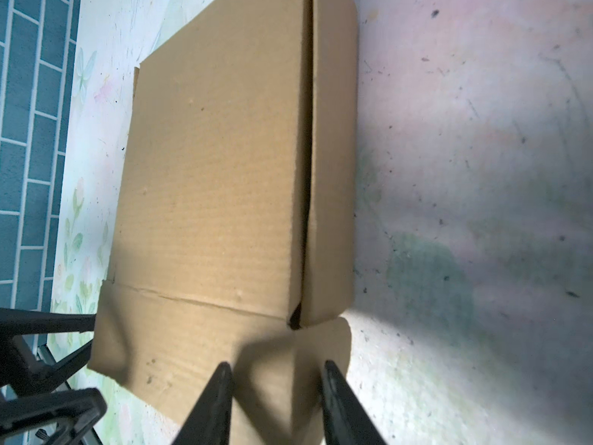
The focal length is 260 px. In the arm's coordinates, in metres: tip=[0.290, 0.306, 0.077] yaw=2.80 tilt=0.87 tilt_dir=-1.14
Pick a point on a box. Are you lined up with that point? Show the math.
Box: at (228, 283)
Where the gripper would land if lowered vertically: (270, 375)
Error right in the image ≈ -0.018 m
Error up in the image ≈ 0.031 m
Image right, in the arm's axes = (cos(yaw), sin(yaw)) = (cos(2.80), sin(2.80)) = (-0.942, 0.335)
Image up, in the arm's axes = (-sin(yaw), cos(yaw)) = (-0.335, -0.942)
Move = error right · image right + error up · image up = -0.018 · (-0.942, 0.335) + 0.031 · (-0.335, -0.942) = (0.007, -0.035) m
New position = tip + move = (0.290, 0.306) + (0.007, -0.035) = (0.297, 0.271) m
Distance to move = √(0.007² + (-0.035)²) = 0.036 m
Lined up (within 0.02 m)? 0.036 ≥ 0.02, so no
